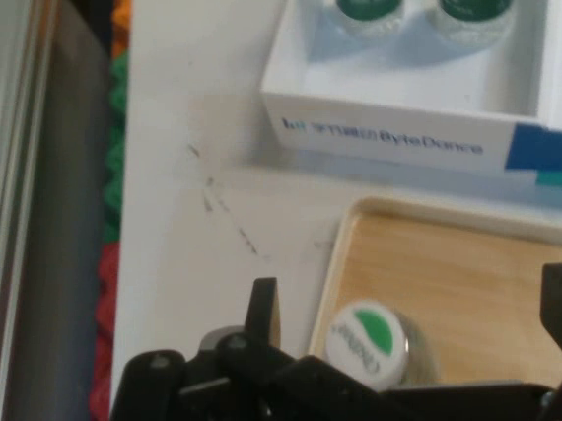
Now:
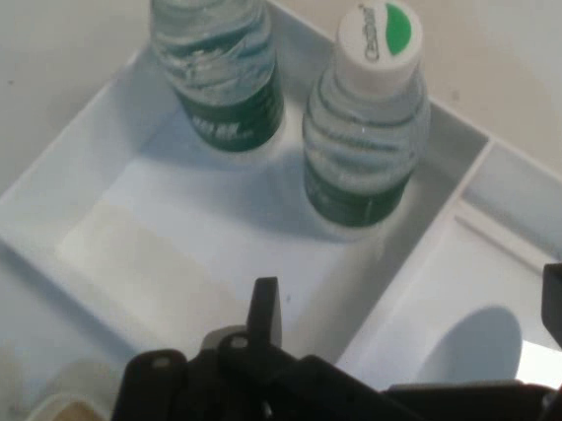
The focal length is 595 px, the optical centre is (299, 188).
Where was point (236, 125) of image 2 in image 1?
out of view
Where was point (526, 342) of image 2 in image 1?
out of view
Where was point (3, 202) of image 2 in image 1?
[268, 76]
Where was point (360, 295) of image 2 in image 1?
[517, 72]
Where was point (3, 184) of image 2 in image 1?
[224, 121]
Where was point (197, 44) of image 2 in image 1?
out of view
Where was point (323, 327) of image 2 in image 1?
[504, 101]
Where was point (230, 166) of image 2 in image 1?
[377, 41]
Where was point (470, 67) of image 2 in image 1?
out of view
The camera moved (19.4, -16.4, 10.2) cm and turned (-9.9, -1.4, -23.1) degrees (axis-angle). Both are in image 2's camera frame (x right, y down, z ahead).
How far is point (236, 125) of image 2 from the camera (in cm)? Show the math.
Same point in image 1: out of view, so can't triangulate
Depth by eye ≈ 34.2 cm
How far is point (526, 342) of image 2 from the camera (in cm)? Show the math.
Same point in image 1: out of view, so can't triangulate
Depth by eye ≈ 29.1 cm
